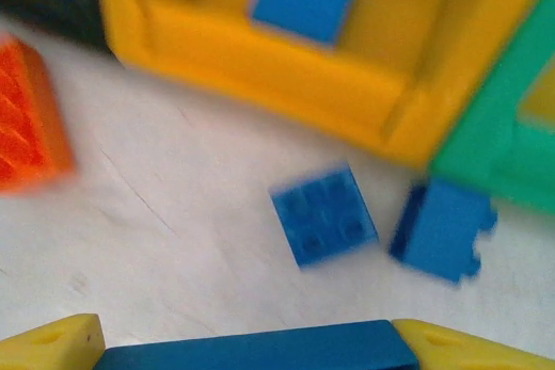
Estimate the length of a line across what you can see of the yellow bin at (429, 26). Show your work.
Physical size ≈ 12.5 cm
Edges: (111, 46), (503, 46)
Size in the image = 503 - 111 = 392 px
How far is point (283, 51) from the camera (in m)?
0.134
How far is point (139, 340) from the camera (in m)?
0.185
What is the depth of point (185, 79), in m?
0.154
